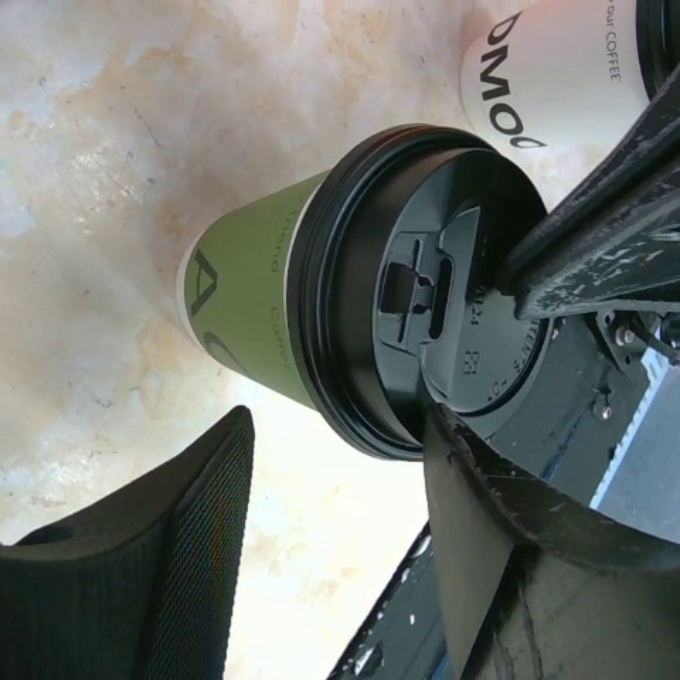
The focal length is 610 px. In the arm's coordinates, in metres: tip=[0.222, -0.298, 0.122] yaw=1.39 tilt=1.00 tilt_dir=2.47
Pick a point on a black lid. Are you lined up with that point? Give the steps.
Black lid: pixel (408, 332)
Going straight down, the gripper lands at: (337, 419)
Error right in the picture ≈ 0.013 m
Error up in the picture ≈ 0.021 m
Picture right, in the arm's axes = (cos(yaw), sin(yaw)) = (cos(1.39), sin(1.39)) = (0.180, 0.984)
Picture up, in the arm's axes = (-sin(yaw), cos(yaw)) = (-0.984, 0.180)
Move = error right × picture right + error up × picture up = 0.013 × (0.180, 0.984) + 0.021 × (-0.984, 0.180) = (-0.018, 0.017) m
New position = tip + move = (0.222, -0.298) + (-0.018, 0.017) = (0.204, -0.281) m
Distance to move = √((-0.018)² + 0.017²) = 0.025 m
Lined up (within 0.02 m)? 0.025 ≥ 0.02, so no
